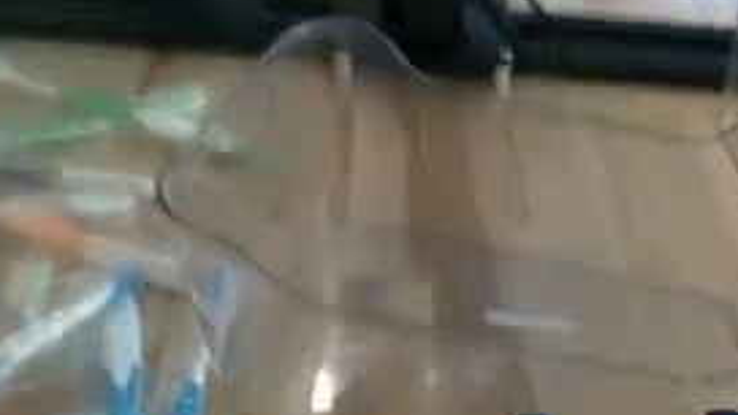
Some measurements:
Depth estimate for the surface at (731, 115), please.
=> roughly 582 mm
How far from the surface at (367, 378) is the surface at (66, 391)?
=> roughly 116 mm
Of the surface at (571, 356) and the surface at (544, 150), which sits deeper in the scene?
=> the surface at (544, 150)
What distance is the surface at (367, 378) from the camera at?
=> roughly 385 mm
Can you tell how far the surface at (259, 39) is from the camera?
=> roughly 608 mm
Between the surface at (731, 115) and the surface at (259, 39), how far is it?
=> roughly 319 mm
